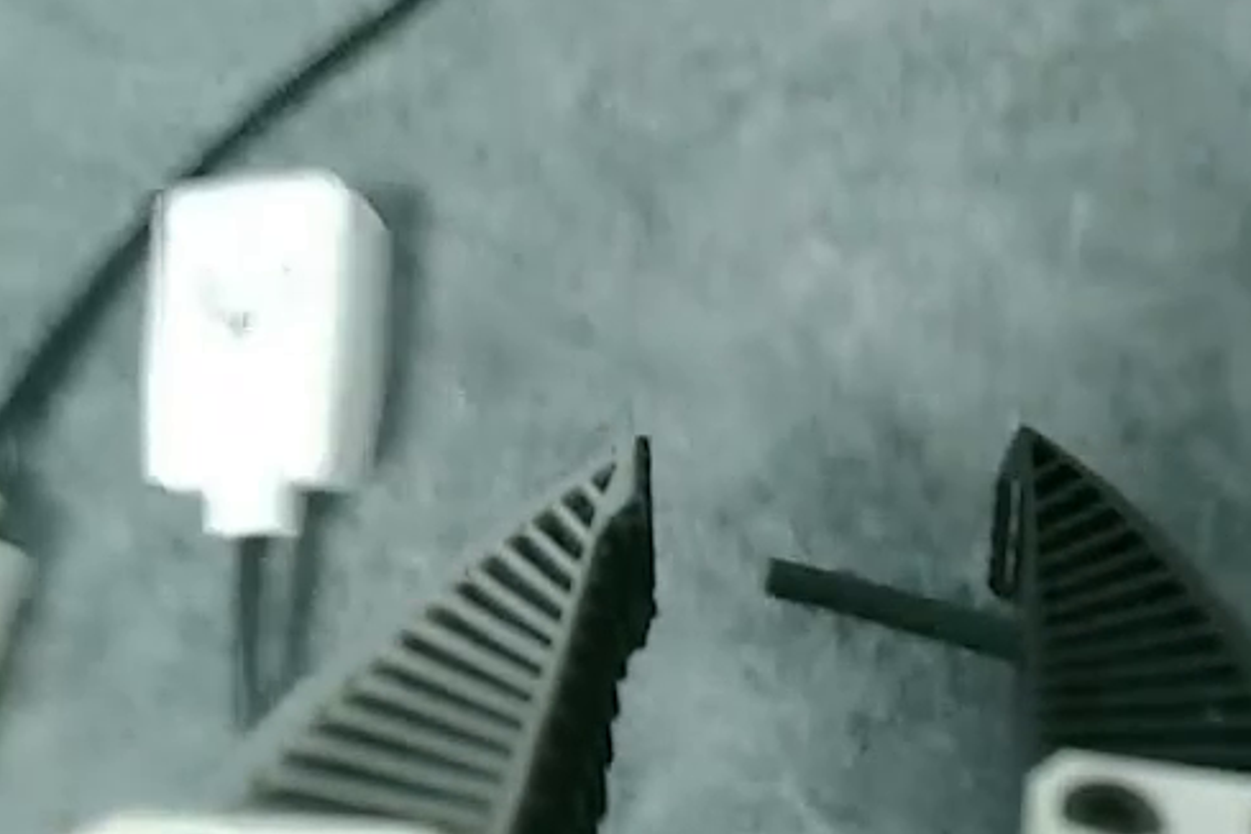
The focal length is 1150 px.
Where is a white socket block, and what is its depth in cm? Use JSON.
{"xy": [267, 349], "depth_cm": 17.7}
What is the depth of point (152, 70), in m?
0.22
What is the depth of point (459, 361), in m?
0.19
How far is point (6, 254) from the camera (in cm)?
20.8
